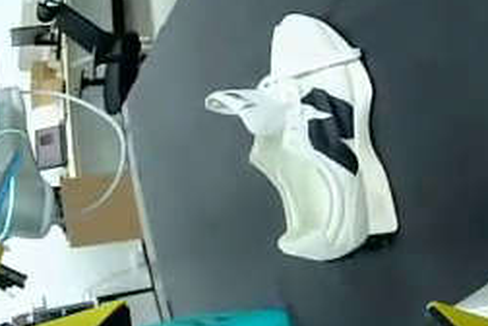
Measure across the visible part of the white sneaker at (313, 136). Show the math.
True size ~ 14.2 cm
Opposite edges: (256, 167), (371, 107)
Apparent size = sqrt((371 - 256)**2 + (167 - 107)**2) = 130 px
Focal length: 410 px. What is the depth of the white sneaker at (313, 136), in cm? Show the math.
Distance = focal length * true size / apparent size = 410 * 14.2 / 130 = 44.8 cm
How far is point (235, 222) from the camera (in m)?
0.716
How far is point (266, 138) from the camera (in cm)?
42.8
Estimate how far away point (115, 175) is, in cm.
255.9
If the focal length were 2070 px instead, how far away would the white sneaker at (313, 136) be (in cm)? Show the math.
Distance = focal length * true size / apparent size = 2070 * 14.2 / 130 = 226.1 cm
